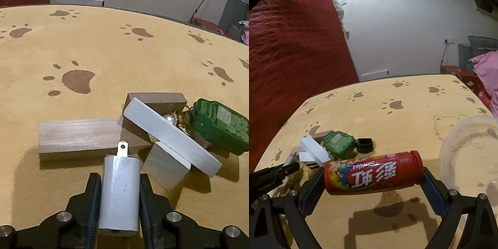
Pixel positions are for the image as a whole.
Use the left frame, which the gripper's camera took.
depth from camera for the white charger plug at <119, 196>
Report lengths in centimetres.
Approx. 10.1 cm
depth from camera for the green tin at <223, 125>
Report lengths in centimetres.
Approx. 15.9 cm
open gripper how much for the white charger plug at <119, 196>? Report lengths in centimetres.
Approx. 2.1 cm
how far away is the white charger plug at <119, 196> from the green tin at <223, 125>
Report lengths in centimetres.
Approx. 11.6 cm
